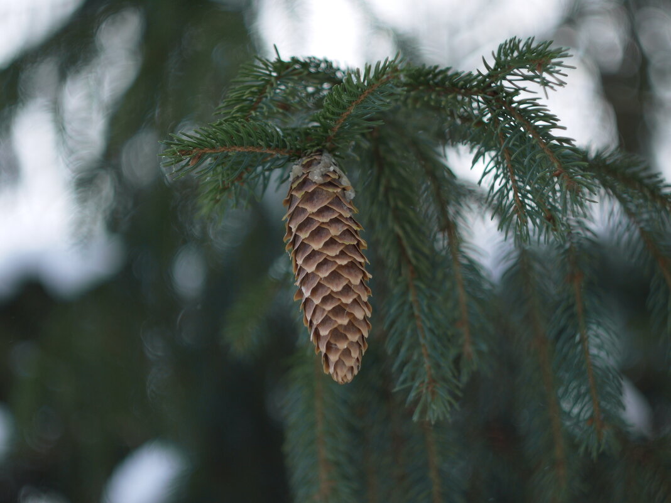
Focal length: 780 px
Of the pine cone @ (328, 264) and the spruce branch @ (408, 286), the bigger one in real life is the spruce branch.
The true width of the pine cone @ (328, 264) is 35 millimeters.
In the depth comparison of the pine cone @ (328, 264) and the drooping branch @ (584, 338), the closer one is the pine cone.
